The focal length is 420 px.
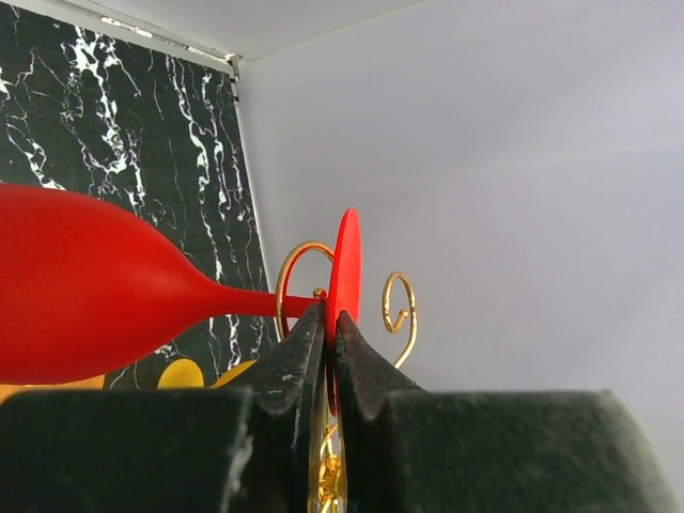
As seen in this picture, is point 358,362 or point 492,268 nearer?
point 358,362

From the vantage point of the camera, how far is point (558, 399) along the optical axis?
1.31 inches

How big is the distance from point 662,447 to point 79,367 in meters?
0.678

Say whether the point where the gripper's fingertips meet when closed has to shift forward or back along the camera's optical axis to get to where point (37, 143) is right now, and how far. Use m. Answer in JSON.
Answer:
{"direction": "forward", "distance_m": 0.248}

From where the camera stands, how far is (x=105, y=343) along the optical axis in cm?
13.2

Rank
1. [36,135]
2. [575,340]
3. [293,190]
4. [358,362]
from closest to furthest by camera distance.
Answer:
[358,362], [36,135], [575,340], [293,190]

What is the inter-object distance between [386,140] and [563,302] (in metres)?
0.340

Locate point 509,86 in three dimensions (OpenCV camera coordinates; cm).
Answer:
(23.2, -23.0, 55.0)

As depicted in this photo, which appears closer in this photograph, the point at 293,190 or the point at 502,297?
the point at 502,297

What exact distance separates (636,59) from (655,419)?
0.446m

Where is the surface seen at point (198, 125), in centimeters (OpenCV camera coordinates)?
(-19.4, -19.1, 59.5)

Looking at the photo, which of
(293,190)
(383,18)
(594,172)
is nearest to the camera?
(594,172)

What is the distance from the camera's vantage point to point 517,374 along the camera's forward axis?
599 millimetres

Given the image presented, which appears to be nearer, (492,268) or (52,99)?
(52,99)

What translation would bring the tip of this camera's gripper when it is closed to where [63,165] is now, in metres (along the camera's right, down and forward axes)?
(-0.271, -0.114, 0.269)

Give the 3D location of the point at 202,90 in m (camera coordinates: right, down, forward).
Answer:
(-0.193, -0.249, 0.611)

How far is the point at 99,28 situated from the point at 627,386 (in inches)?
30.70

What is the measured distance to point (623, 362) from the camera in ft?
1.753

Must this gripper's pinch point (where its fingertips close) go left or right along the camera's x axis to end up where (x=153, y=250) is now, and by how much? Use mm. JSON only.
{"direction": "left", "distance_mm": 59}

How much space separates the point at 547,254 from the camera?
55.6 cm

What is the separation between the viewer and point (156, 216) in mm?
516

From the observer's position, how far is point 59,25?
0.427 m

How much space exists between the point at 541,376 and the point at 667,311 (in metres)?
0.173

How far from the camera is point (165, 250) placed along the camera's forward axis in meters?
0.145

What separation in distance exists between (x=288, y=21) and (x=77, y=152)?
0.357m

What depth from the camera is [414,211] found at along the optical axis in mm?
631

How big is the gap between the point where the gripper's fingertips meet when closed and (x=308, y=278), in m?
0.584
